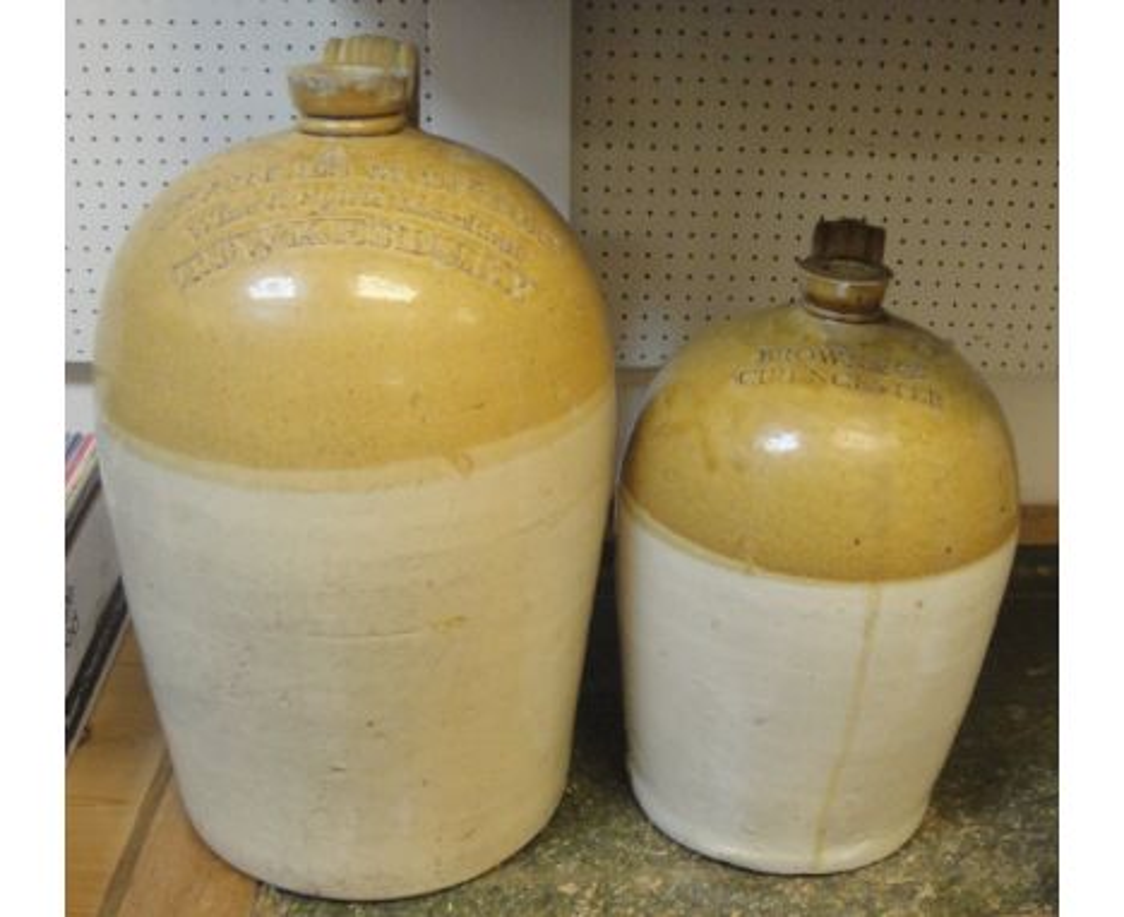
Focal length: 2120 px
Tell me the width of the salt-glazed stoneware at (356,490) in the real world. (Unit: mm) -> 275
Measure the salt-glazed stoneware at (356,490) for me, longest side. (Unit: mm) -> 470
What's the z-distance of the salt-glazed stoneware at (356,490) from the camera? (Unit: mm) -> 1139
